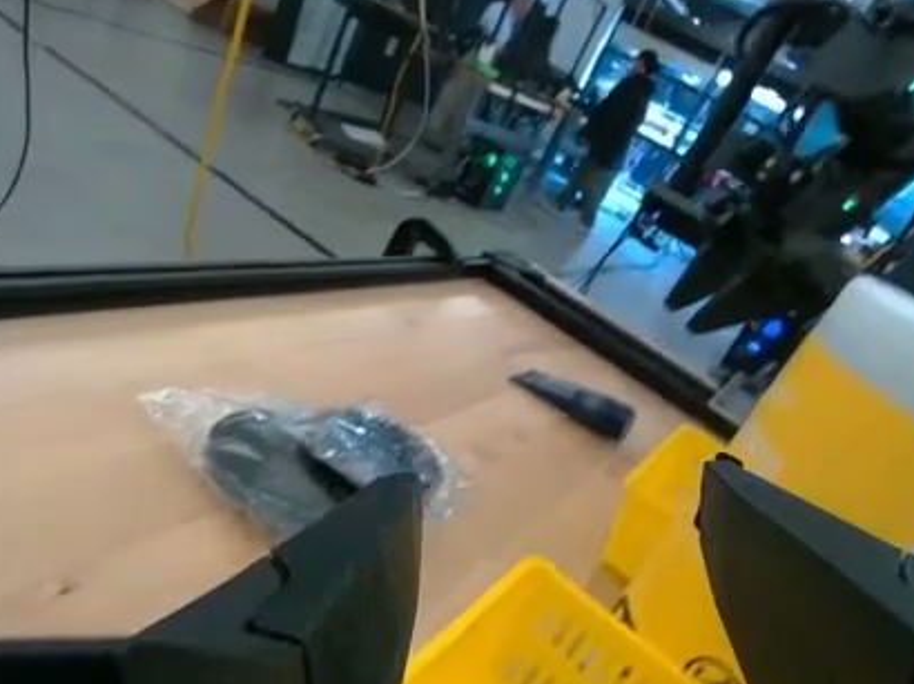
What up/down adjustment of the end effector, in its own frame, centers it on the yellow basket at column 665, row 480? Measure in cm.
The up/down move of the end effector in its own frame that lines it up with the yellow basket at column 665, row 480 is 16.9 cm down.

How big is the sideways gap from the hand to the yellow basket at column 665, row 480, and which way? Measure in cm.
The lateral shift required before the jaws line up with the yellow basket at column 665, row 480 is 9.9 cm to the right.

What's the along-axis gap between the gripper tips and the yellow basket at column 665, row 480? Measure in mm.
Counting only the direction the gripper points, the yellow basket at column 665, row 480 is ahead of the jaw tips by 306 mm.

